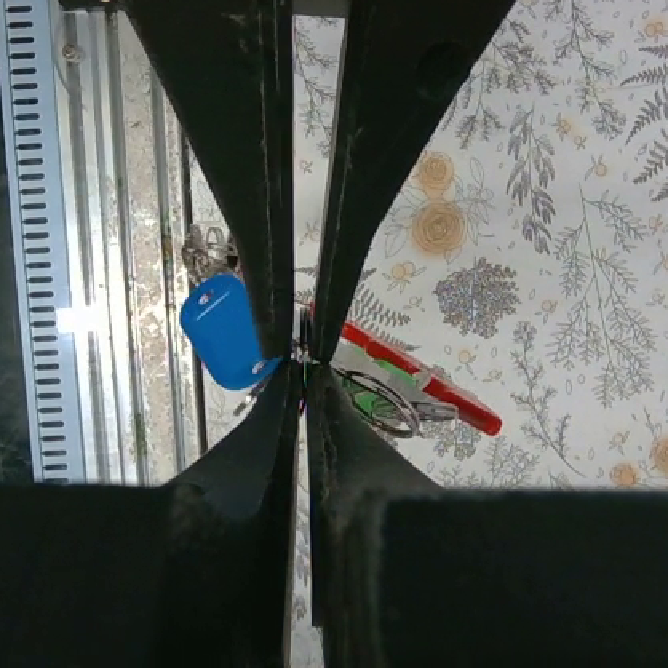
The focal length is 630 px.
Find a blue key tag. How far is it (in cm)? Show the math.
Pixel: (216, 320)
Edge pixels: (201, 283), (251, 384)
Apparent size = √((251 - 201)² + (384 - 283)²) = 113 px
Physical size ≈ 3.1 cm
Distance = focal length × physical size / apparent size = 630 × 3.1 / 113 = 17.3 cm
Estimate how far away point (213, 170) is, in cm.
10.3
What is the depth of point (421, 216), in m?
0.46
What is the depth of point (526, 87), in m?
0.45
